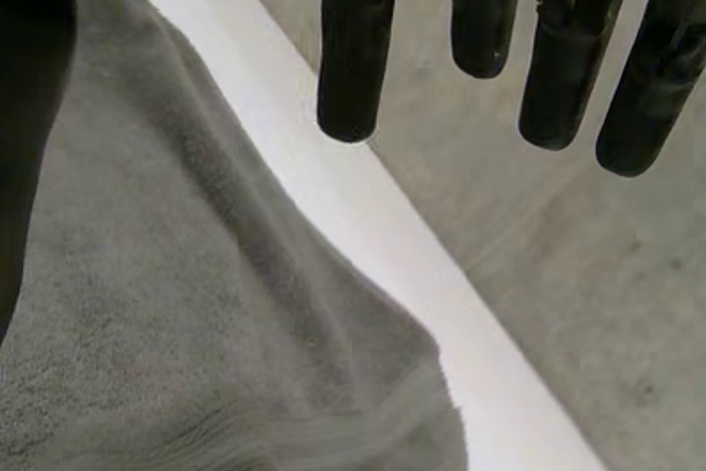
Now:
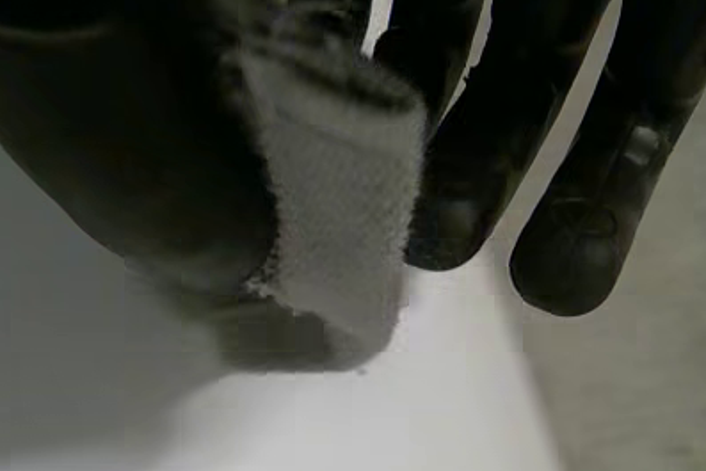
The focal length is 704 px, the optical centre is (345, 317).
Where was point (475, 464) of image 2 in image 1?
out of view
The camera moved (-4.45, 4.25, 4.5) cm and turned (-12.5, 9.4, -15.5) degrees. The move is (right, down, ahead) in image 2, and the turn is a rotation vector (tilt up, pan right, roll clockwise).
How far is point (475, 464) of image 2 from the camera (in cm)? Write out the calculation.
Match in image 1: out of view, so can't triangulate
Depth by eye ≈ 45.5 cm
